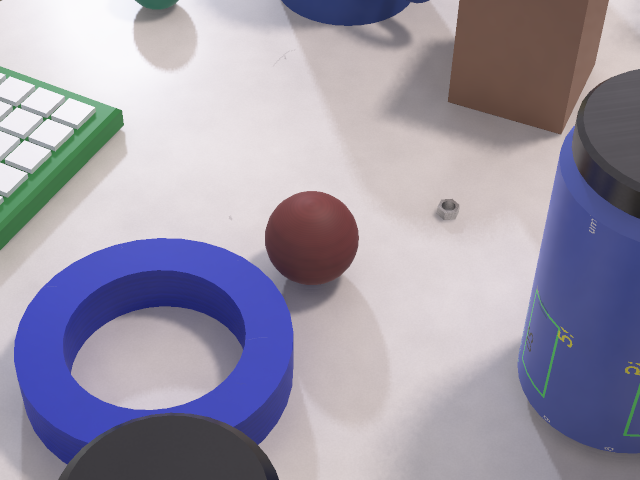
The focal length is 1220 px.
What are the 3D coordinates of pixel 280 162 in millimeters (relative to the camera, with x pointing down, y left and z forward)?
(-40, 20, 623)

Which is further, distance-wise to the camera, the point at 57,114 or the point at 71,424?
the point at 57,114

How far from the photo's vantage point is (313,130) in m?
0.641

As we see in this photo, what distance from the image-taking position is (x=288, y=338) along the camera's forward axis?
0.509 m

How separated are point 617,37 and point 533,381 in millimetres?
281

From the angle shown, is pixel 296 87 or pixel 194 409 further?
pixel 296 87

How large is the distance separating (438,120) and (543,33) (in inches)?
2.98

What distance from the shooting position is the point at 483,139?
2.093 ft

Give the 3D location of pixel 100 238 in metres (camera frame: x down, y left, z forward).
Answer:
(-0.001, 0.105, 0.582)

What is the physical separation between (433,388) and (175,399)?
0.361 feet

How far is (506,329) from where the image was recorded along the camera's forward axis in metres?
0.546

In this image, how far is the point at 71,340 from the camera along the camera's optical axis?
522 millimetres

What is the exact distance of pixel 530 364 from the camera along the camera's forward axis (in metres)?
0.500

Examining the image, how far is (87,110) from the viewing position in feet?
2.044

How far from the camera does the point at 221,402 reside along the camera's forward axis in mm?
485

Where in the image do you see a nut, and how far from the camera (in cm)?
(448, 205), 59.9 cm

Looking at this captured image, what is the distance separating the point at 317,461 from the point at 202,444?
0.489 feet

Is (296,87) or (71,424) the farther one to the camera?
(296,87)
